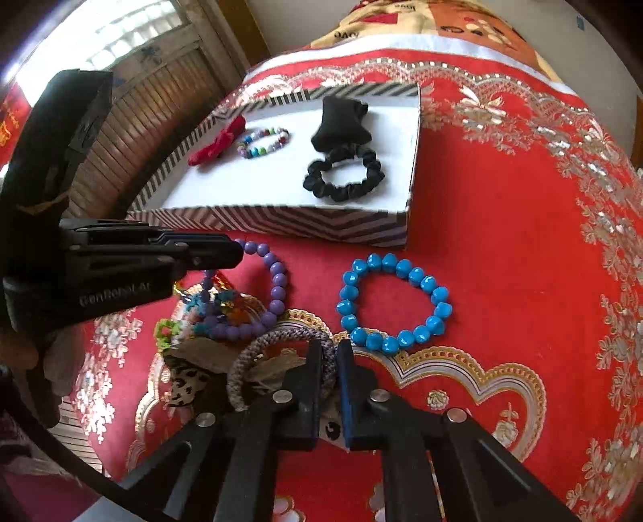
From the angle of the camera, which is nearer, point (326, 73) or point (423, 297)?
point (423, 297)

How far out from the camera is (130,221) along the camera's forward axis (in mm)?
131

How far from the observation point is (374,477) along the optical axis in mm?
100

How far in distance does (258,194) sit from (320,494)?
242mm

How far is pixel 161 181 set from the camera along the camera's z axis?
0.275 metres

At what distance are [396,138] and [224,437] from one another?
0.264m

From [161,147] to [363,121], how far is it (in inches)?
20.36

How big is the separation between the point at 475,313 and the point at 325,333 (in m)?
0.088

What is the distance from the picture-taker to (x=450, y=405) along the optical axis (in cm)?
10.7

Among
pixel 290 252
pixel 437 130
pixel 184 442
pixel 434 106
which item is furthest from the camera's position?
pixel 434 106

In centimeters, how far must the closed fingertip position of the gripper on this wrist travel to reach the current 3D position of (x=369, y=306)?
3.8

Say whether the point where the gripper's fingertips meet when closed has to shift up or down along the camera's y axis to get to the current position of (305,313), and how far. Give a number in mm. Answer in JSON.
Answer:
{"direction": "up", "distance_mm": 19}

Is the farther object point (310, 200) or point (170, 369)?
point (310, 200)

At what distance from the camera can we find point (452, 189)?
167 millimetres

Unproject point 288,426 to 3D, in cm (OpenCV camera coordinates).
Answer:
(-1.1, 4.4, 6.8)

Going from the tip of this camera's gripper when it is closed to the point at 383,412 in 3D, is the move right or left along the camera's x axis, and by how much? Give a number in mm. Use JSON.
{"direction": "right", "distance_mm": 18}

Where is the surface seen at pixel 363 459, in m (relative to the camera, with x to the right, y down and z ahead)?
(0.021, 0.092, 0.106)

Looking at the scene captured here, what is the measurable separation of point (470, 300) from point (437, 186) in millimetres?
98

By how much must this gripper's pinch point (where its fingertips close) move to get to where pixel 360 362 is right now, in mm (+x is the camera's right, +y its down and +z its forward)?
(19, 6, 2)

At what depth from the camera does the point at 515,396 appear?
0.314 ft

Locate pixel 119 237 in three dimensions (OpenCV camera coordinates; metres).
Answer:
(-0.132, -0.030, 0.117)

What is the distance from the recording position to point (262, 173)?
0.235 metres

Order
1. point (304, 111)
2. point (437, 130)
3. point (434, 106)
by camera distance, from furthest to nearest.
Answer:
1. point (304, 111)
2. point (434, 106)
3. point (437, 130)

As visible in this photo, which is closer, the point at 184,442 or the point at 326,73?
the point at 184,442

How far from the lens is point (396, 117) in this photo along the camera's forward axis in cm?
22.8

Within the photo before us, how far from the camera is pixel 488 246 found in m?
0.139

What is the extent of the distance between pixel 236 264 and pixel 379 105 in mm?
261
